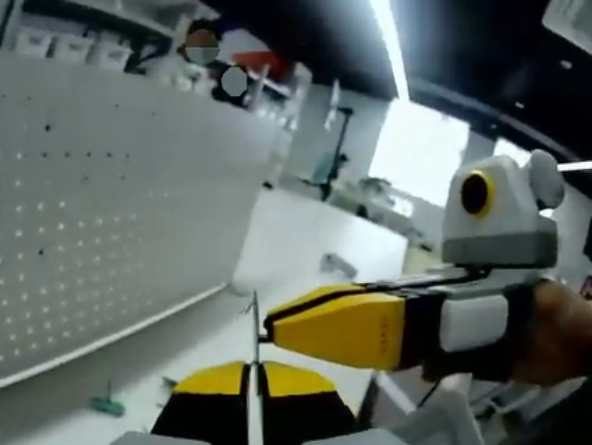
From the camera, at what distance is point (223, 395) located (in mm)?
74

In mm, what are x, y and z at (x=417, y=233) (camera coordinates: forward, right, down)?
(5108, 2233, 199)

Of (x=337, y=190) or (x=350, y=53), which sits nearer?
(x=337, y=190)

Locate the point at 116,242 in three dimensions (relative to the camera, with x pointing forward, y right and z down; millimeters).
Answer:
(316, -219, 25)

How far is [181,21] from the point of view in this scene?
6.944 ft

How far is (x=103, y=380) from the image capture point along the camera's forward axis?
0.943 ft

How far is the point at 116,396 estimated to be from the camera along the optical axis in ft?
0.90

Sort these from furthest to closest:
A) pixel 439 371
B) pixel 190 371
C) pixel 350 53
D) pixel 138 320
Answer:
pixel 350 53
pixel 138 320
pixel 190 371
pixel 439 371

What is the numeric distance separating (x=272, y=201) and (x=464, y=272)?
1456 mm

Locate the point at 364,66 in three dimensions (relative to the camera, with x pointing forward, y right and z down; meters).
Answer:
(4.331, 1.211, -2.545)

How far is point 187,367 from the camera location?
37.9 cm

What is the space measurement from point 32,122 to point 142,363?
345mm

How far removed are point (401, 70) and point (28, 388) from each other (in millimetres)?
4579

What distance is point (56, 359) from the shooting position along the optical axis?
0.26 metres

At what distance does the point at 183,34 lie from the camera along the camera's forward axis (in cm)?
213.3

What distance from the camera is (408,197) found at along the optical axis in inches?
202.57

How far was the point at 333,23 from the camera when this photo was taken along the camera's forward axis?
322.1cm

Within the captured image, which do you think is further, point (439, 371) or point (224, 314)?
point (224, 314)

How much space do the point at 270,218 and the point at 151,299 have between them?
2.888 ft

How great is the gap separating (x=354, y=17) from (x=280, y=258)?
136.78 inches

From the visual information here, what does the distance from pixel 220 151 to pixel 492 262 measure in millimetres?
405

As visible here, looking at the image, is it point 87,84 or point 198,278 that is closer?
point 87,84

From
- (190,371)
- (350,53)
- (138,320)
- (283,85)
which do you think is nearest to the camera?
(190,371)
